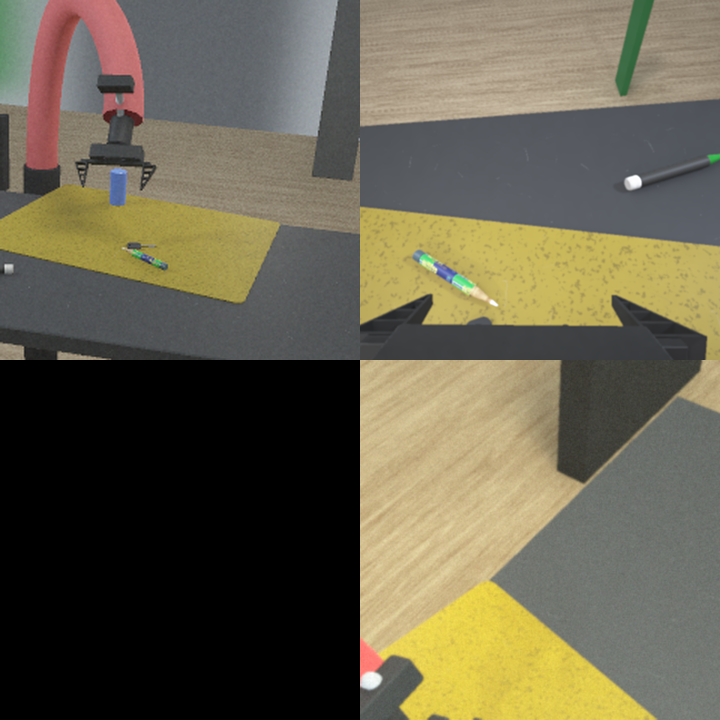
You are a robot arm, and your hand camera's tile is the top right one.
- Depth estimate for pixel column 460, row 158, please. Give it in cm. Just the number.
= 37.1
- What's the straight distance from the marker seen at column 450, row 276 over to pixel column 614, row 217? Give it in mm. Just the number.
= 186
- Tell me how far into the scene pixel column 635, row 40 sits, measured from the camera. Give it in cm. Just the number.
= 133.3
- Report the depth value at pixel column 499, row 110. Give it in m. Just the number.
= 1.525
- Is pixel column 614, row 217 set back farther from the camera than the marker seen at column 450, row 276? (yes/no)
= Yes
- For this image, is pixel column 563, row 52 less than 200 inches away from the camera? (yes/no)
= Yes
